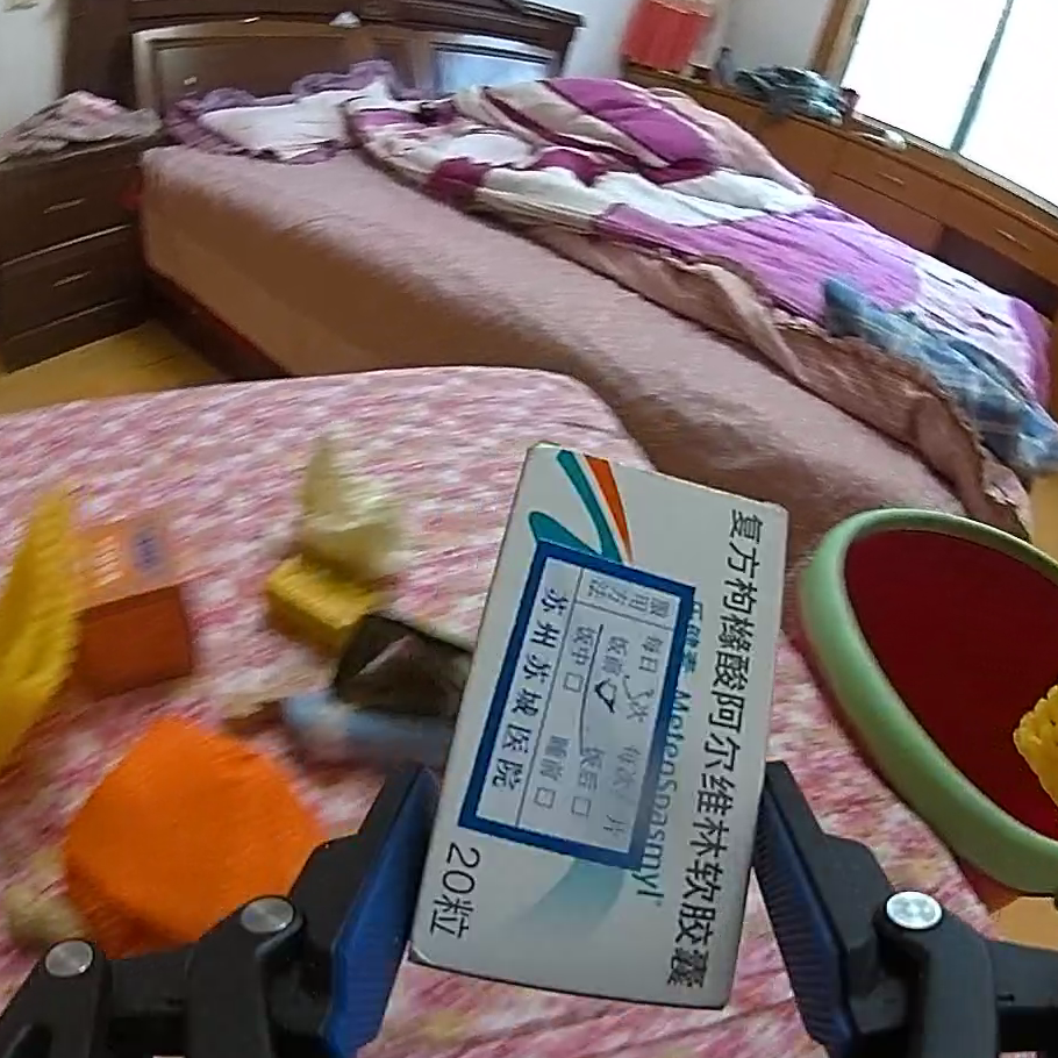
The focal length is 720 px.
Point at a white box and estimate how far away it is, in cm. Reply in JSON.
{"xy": [605, 771], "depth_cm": 10.4}
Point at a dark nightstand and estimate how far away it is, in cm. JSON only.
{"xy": [56, 220], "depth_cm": 111.9}
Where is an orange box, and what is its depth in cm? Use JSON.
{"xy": [133, 619], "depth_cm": 20.4}
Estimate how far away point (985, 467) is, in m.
0.706
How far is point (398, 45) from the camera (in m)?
1.785
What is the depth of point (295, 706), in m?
0.221
